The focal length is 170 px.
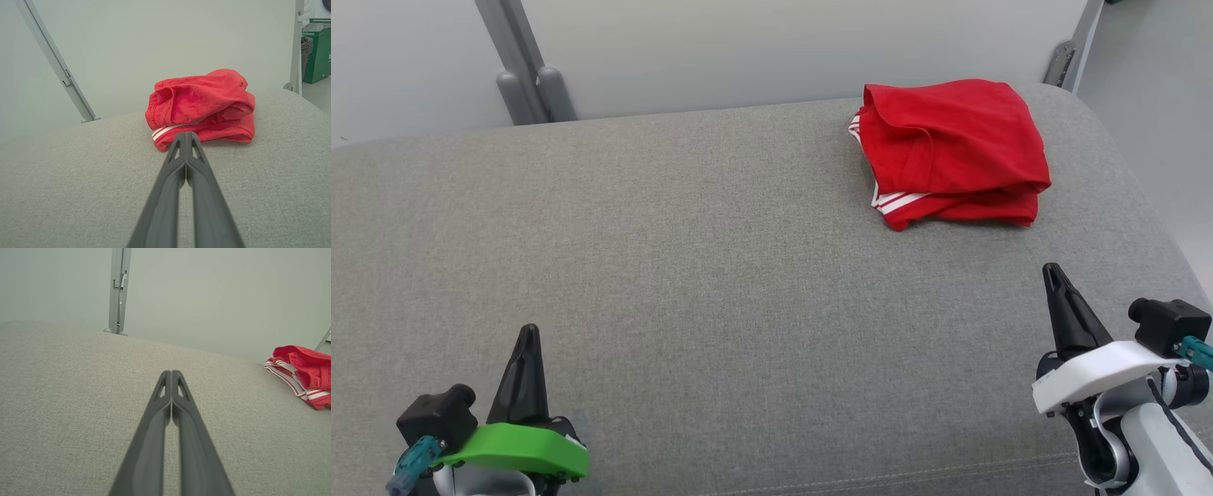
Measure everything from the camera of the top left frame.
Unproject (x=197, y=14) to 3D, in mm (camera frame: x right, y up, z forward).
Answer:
(107, 357, 540)

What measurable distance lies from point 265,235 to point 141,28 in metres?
0.652

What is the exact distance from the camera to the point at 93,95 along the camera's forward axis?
2.578 ft

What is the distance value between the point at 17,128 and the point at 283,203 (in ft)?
3.834

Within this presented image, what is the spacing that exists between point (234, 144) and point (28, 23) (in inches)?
32.26

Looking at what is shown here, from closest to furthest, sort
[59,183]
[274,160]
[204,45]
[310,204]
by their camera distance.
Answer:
1. [310,204]
2. [274,160]
3. [59,183]
4. [204,45]

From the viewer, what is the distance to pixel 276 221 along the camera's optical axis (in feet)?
0.525

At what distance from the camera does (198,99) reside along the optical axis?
10.13 inches

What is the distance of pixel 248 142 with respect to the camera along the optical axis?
244 millimetres

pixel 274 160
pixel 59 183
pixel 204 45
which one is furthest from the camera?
pixel 204 45

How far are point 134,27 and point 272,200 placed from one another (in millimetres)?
639

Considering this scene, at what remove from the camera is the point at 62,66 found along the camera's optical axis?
0.718 meters

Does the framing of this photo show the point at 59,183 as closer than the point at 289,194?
No

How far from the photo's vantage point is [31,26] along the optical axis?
64.1 centimetres

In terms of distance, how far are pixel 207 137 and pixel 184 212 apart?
0.115 metres

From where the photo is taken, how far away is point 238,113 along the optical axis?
0.770ft

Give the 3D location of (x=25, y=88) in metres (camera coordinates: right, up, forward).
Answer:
(-0.615, 0.156, 0.787)

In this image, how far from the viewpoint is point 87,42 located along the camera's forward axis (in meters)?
0.655

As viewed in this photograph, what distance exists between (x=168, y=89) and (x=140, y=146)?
117 millimetres

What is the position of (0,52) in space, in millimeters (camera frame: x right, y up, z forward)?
(-663, 289, 705)

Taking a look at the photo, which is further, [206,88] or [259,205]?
[206,88]

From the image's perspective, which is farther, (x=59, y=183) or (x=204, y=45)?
(x=204, y=45)

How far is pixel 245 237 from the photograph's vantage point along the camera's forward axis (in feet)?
0.526
